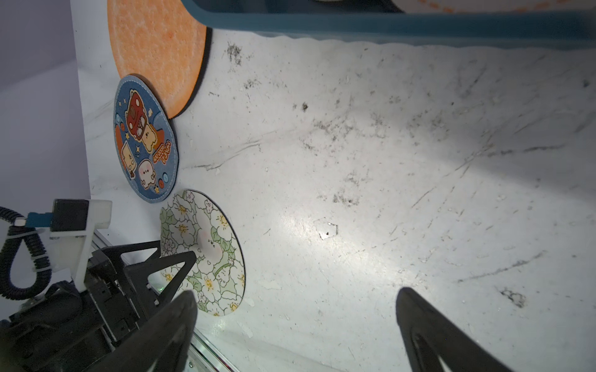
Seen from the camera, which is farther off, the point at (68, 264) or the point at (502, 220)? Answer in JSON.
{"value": "point at (68, 264)"}
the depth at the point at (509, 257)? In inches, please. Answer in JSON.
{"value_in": 5.5}
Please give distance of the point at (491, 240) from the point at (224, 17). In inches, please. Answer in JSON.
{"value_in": 8.7}
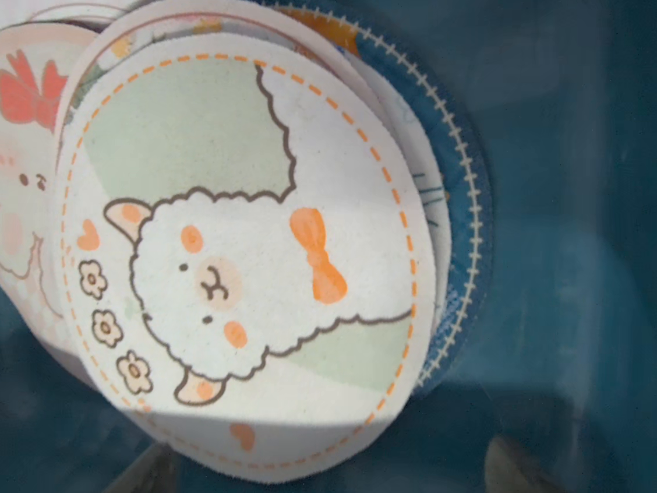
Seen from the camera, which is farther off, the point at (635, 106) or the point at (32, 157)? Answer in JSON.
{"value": "point at (32, 157)"}
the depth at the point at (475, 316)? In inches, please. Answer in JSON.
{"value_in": 6.0}
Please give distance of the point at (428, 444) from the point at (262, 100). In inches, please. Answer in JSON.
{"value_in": 5.7}
